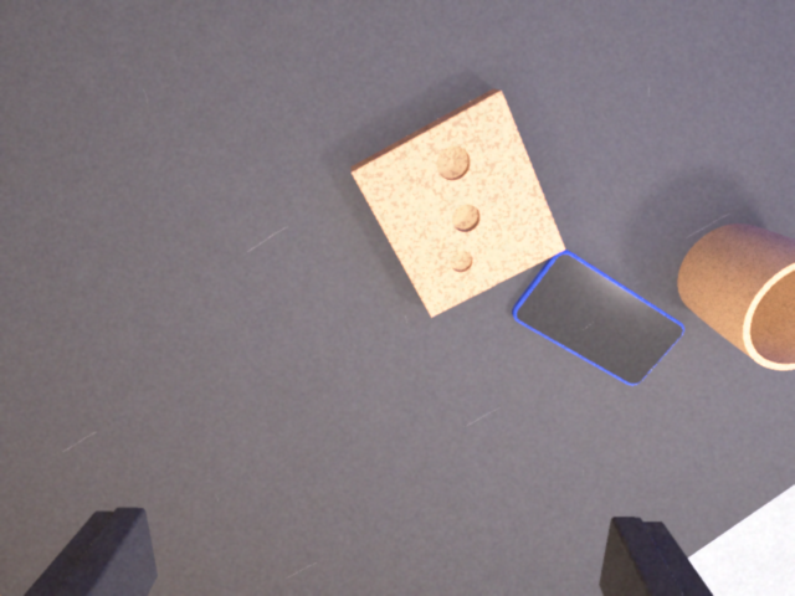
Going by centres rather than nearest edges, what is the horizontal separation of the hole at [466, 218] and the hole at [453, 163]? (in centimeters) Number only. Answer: 4.3
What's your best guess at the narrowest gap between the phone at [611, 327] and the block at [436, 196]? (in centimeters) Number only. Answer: 0.8
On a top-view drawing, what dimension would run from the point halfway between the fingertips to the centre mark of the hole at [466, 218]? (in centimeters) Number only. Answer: 8.9
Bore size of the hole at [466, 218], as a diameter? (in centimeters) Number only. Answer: 2.2
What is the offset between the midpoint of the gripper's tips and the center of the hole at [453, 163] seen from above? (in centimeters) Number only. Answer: 8.0
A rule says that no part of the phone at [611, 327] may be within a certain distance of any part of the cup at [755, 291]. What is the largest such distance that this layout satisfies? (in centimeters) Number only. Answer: 1.4
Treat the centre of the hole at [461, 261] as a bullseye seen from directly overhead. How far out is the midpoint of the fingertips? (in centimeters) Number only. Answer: 10.0
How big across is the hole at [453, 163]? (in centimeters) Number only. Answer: 2.5
